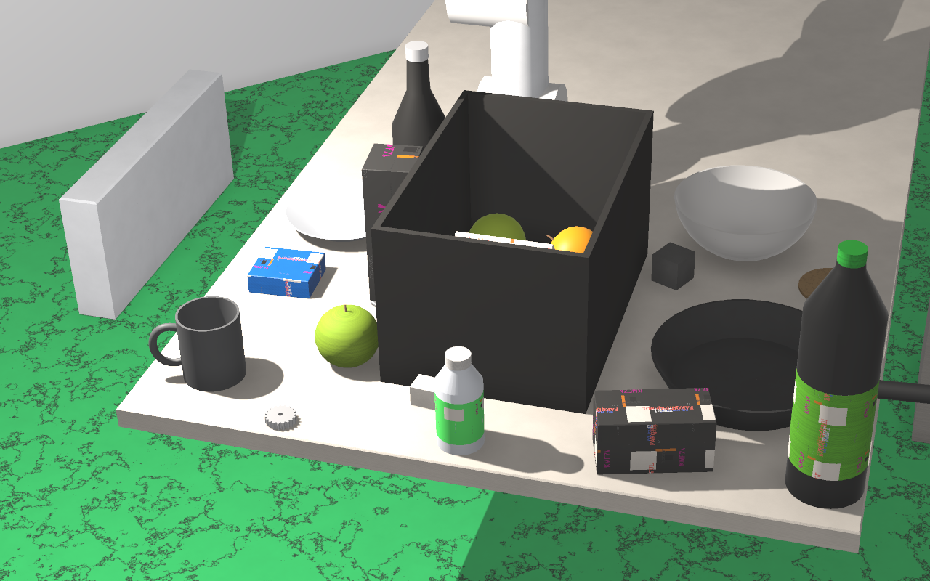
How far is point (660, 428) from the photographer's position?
1.850 m

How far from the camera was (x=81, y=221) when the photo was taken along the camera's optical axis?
3.453m

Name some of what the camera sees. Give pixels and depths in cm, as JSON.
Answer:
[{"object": "bottle", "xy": [459, 404], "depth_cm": 188.1}, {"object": "block", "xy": [423, 392], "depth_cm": 198.7}]

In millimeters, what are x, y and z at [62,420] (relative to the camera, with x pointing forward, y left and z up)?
(3277, 797, -257)

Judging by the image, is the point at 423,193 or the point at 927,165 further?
the point at 927,165

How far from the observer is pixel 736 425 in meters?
1.941

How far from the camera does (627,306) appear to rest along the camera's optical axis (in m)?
2.176

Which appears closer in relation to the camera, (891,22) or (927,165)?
(891,22)

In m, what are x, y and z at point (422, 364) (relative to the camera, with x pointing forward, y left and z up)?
(2.013, 0.052, -0.090)

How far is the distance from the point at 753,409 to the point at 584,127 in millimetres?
463

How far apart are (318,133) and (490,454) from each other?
8.142ft

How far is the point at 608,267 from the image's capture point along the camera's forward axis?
1.997 metres

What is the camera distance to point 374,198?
6.939ft

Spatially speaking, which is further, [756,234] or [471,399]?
[756,234]

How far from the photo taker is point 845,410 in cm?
175.3

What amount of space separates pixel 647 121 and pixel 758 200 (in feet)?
0.931

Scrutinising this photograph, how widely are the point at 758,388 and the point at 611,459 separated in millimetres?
247

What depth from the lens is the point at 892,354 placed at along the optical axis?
340.2cm
